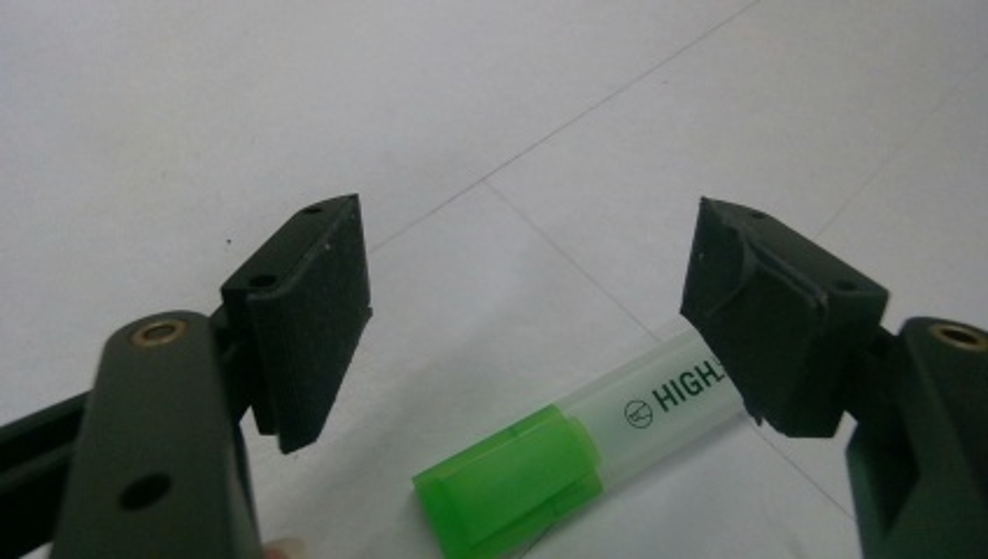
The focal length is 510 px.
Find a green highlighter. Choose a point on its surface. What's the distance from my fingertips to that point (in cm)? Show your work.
Where the fingertips would meet: at (516, 257), depth ~ 10.8 cm
Green highlighter: at (509, 485), depth ~ 12.0 cm
Ahead = object depth - fingertip depth = 12.0 - 10.8 = 1.2 cm
Right of the fingertips ~ -0.1 cm
Down from the fingertips ~ 5.3 cm
Distance = sqrt(ahead**2 + right**2 + down**2) = sqrt(1.2**2 + (-0.1)**2 + 5.3**2) = 5.4 cm
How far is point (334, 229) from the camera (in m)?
0.10
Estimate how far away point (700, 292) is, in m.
0.10
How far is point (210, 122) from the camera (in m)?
0.19
